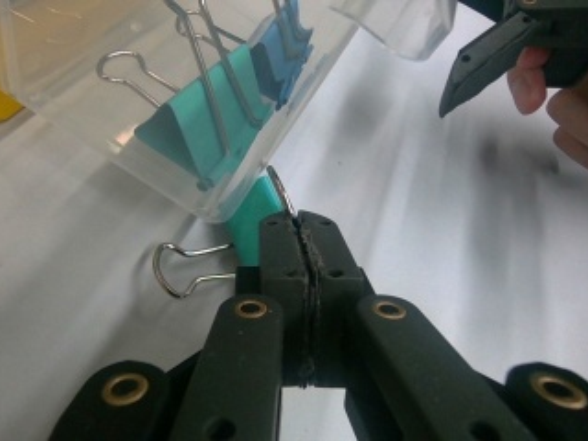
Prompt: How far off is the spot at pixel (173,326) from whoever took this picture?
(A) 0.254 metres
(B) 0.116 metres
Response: (B) 0.116 metres

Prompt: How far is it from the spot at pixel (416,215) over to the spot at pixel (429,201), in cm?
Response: 1.5 centimetres.

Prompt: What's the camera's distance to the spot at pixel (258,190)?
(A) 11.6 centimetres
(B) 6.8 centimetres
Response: (A) 11.6 centimetres

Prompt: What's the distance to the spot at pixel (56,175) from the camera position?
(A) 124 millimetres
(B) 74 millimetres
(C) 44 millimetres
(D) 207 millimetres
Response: (A) 124 millimetres

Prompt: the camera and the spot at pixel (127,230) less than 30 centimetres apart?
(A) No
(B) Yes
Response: (B) Yes

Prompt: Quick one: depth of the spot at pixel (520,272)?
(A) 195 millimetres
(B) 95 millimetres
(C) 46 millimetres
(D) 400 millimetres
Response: (A) 195 millimetres

